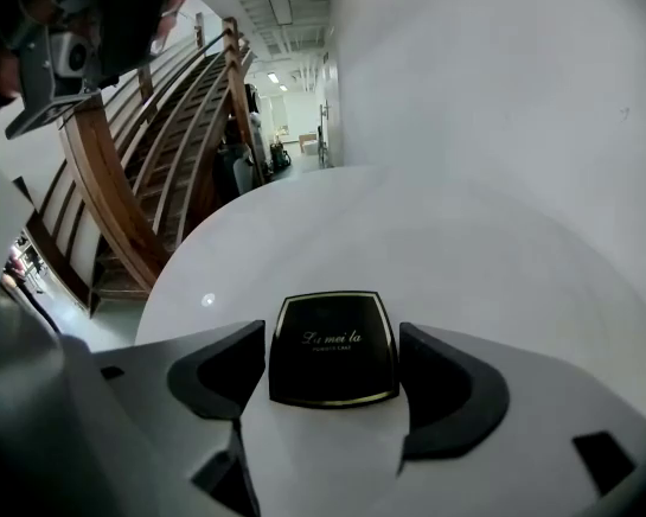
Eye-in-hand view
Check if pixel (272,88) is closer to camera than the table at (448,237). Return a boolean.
False
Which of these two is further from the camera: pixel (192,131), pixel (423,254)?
Pixel (192,131) is further.
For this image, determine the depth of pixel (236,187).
Depth: 1.91 m.
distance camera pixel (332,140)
Its depth is about 2.60 m.
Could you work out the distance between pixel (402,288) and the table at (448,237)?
Roughly 0.10 m in a straight line.
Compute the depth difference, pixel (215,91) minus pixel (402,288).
1.35 m more distance.
